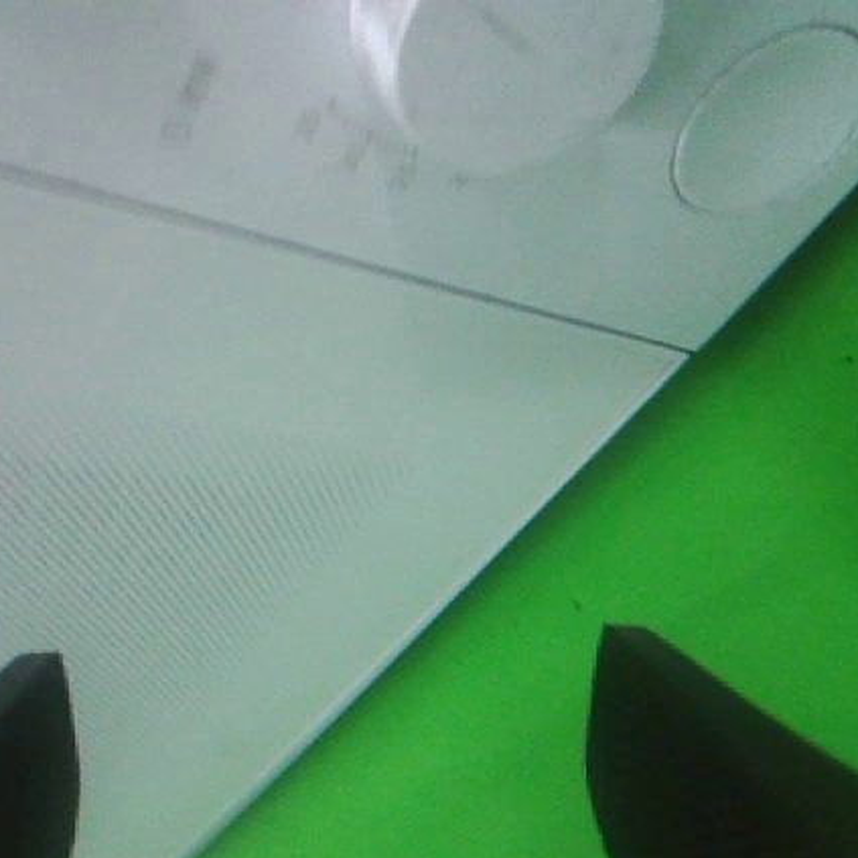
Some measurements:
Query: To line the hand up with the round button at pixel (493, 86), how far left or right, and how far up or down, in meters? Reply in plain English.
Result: Jog 0.022 m to the right and 0.069 m up.
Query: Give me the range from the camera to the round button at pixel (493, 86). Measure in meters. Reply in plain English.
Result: I'd estimate 0.121 m.
